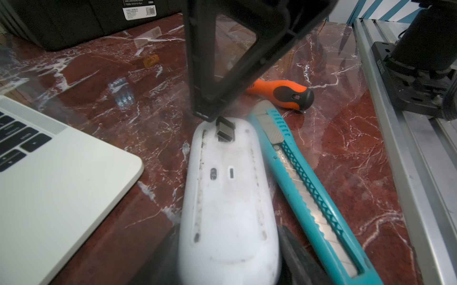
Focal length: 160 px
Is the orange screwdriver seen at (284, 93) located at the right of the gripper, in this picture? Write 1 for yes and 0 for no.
1
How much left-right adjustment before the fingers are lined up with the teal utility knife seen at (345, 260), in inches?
About 2.5 in right, I think.
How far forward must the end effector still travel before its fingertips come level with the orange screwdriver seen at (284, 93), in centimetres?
The orange screwdriver seen at (284, 93): 11.3 cm.
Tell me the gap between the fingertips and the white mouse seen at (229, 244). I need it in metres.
I estimate 0.021 m.
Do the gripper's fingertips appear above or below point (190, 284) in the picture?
The gripper's fingertips appear above point (190, 284) in the picture.
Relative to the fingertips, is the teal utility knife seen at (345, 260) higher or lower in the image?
The teal utility knife seen at (345, 260) is lower in the image.
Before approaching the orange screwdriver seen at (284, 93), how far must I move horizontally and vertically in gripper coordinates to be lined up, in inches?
It's 2.4 in right and 2.1 in up in the gripper's frame.
